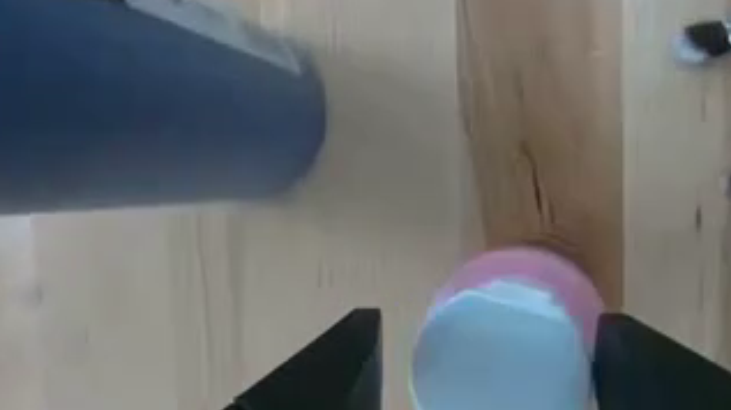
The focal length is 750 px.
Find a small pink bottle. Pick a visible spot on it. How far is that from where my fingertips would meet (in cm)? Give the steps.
Where the fingertips would meet: pixel (492, 361), depth ~ 11.0 cm
Small pink bottle: pixel (503, 362), depth ~ 10.6 cm
Ahead = object depth - fingertip depth = 10.6 - 11.0 = -0.4 cm
Right of the fingertips ~ 0.1 cm
Down from the fingertips ~ 0.0 cm
Total distance = sqrt(ahead**2 + right**2 + down**2) = sqrt((-0.4)**2 + 0.1**2 + 0.0**2) = 0.4 cm
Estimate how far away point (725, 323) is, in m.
0.197
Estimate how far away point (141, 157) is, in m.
0.127
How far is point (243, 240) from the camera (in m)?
0.220
